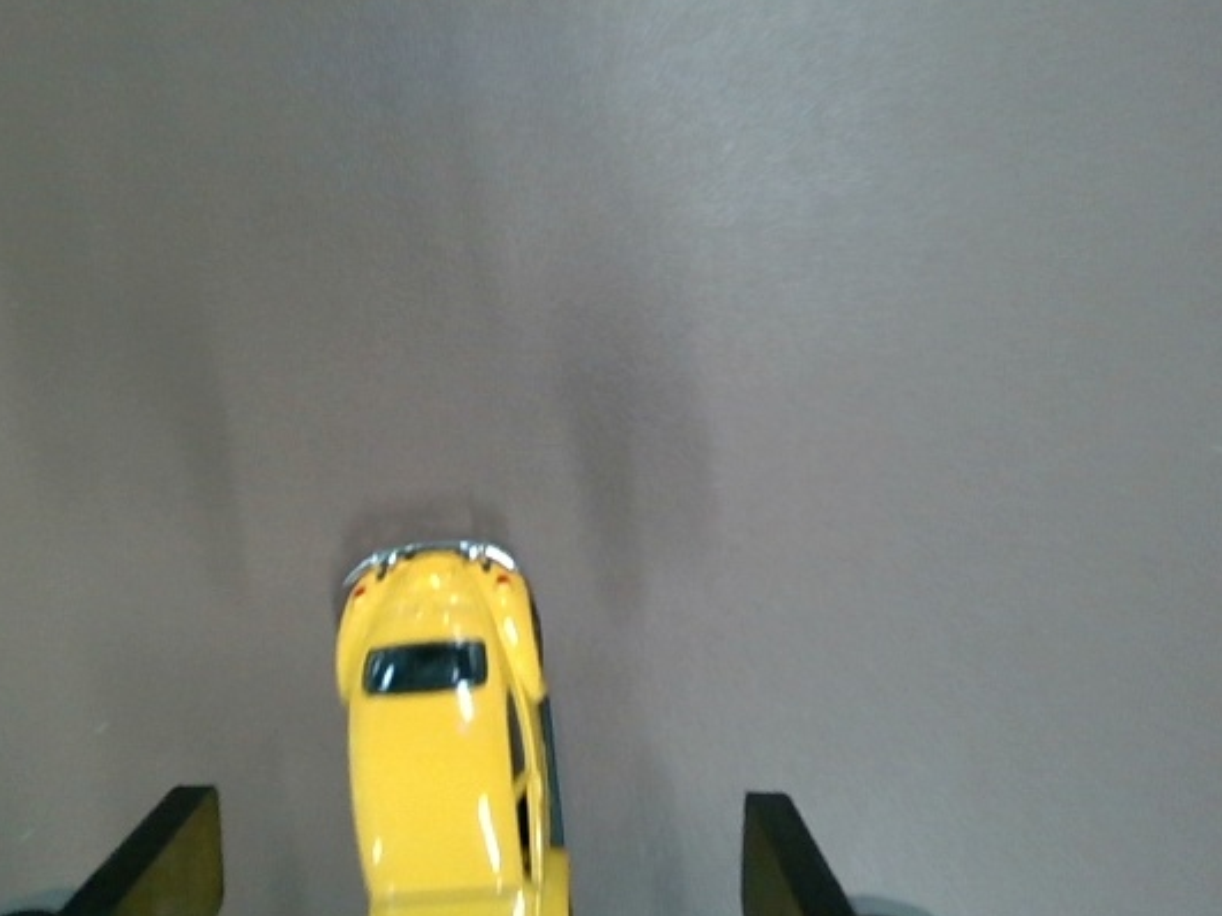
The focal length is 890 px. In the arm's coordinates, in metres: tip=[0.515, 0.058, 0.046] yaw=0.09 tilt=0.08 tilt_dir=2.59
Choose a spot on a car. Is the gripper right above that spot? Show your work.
Car: at (438, 652)
Going straight down, the gripper lands at: (501, 772)
Error right in the image: about -0.013 m
Error up in the image: about 0.024 m
Image right, in the arm's axes = (cos(yaw), sin(yaw)) = (cos(0.09), sin(0.09)) = (0.996, 0.090)
Image up, in the arm's axes = (-sin(yaw), cos(yaw)) = (-0.090, 0.996)
Move = error right * image right + error up * image up = -0.013 * (0.996, 0.090) + 0.024 * (-0.090, 0.996) = (-0.015, 0.023) m
Target = tip + move = (0.515, 0.058) + (-0.015, 0.023) = (0.500, 0.081) m
Length of the move = sqrt((-0.015)^2 + 0.023^2) = 0.027 m
Lined up (within 0.02 m)? 0.027 >= 0.02, so no
